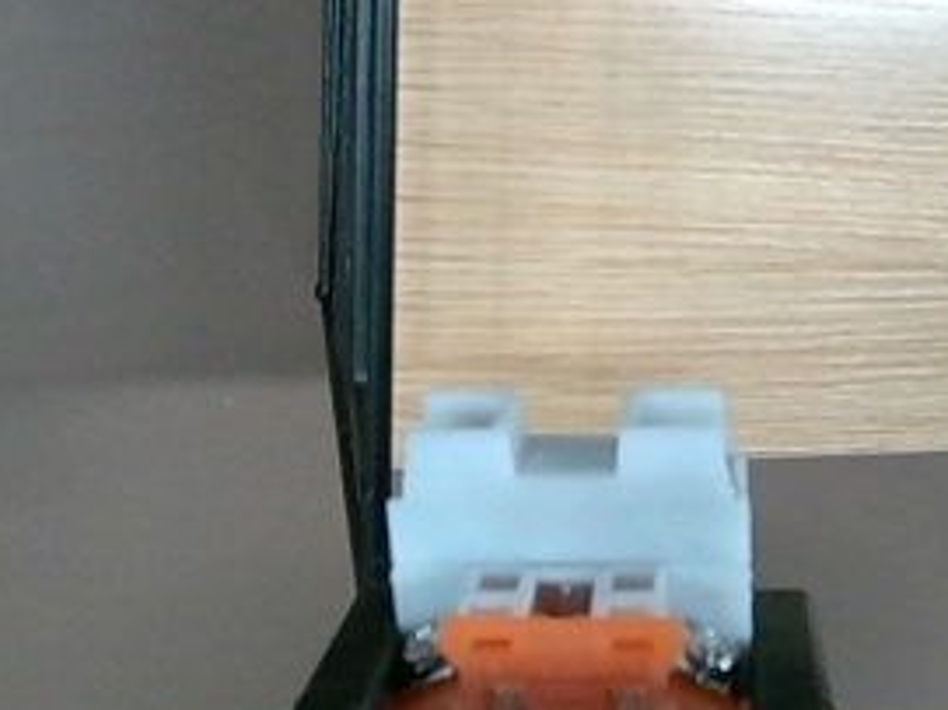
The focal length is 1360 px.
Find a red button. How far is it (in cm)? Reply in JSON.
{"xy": [571, 634], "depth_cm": 13.5}
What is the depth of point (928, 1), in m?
0.34
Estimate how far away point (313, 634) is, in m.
0.49
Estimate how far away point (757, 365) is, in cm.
34.0
